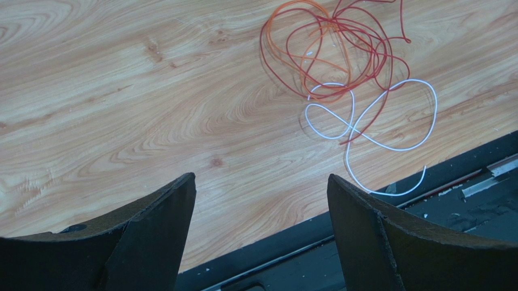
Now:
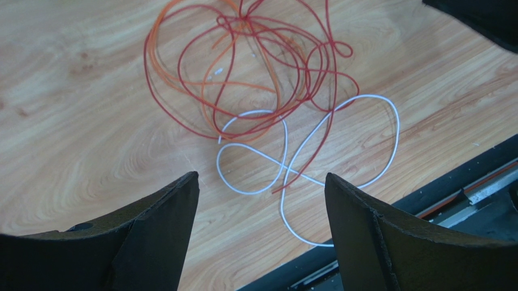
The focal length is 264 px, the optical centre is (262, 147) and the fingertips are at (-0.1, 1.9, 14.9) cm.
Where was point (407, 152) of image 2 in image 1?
[442, 129]
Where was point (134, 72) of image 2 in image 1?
[252, 47]
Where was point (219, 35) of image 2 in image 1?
[312, 29]
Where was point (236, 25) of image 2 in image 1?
[324, 24]
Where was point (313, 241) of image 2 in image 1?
[368, 188]
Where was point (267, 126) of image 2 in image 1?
[341, 94]
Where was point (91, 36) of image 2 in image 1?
[227, 20]
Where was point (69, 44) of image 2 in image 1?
[212, 24]
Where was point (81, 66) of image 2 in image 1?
[217, 39]
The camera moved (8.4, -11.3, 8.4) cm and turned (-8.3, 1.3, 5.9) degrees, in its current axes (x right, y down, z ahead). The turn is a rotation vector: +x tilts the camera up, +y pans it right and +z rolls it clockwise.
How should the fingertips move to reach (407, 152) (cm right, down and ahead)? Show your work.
In image 1: (442, 129)
Lens distortion: small
Corrected for the turn = (442, 129) rotated by (8.3, -1.3, -5.9) degrees = (433, 72)
Shift in y = 72 − 152 = -80 px
Pixels from centre = 72 − 147 = -75 px
Depth = (focal length × move down − pixels from centre × move ahead) / shift = (264 × (-11.3) − (-75) × 8.4) / (-80) = (-2983.2 − (-630)) / (-80) = -2353.2 / (-80) = 29.4 cm
Right of the camera ≈ 16.3 cm
Down from the camera ≈ 0.6 cm
From the fingertips = (right, down, depth) − fingertips = (16.3, 0.6, 29.4) − (-0.1, 1.9, 14.9) = (16.4, -1.3, 14.5) cm
Between the fingers? no
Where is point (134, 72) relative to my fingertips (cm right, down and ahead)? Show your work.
In image 1: (252, 47)
Lens distortion: small
Corrected for the turn = (252, 47) rotated by (8.3, -1.3, -5.9) degrees = (232, 2)
Shift in x = 232 − 134 = 98 px
Pixels from centre = 232 − 262 = -30 px
Depth = (focal length × move right − pixels from centre × move ahead) / shift = (264 × 8.4 − (-30) × 8.4) / 98 = (2217.6 − (-252)) / 98 = 2469.6 / 98 = 25.2 cm
Right of the camera = (x − centre x) × depth / focal length = (134 − 262) × 25.2 / 264 = -12.2 cm
Down from the camera = (y − centre y) × depth / focal length = (72 − 147) × 25.2 / 264 = -7.2 cm
From the fingertips = (right, down, depth) − fingertips = (-12.2, -7.2, 25.2) − (-0.1, 1.9, 14.9) = (-12.1, -9.1, 10.3) cm
Between the fingers? no
